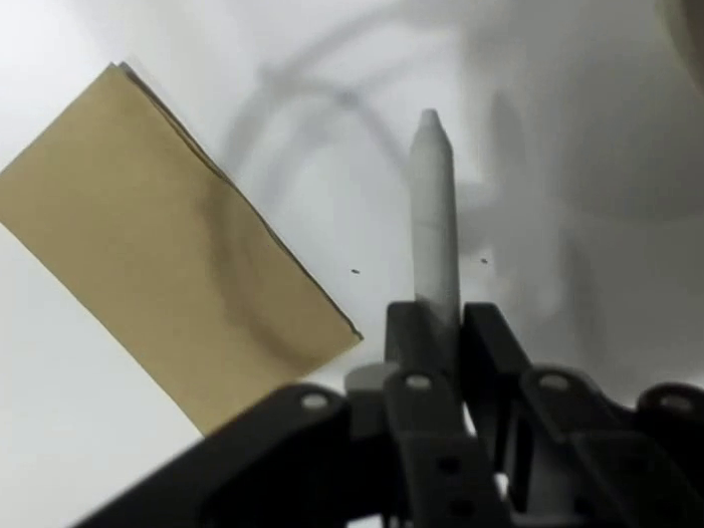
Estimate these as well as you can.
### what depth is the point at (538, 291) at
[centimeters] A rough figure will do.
Around 33 centimeters

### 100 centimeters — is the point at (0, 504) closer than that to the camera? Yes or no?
Yes

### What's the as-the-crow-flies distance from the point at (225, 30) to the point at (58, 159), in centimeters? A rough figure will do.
Around 10 centimeters

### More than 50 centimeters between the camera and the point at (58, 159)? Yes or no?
No

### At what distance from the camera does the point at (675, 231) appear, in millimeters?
Around 317 millimeters

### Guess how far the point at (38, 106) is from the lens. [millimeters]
Around 318 millimeters

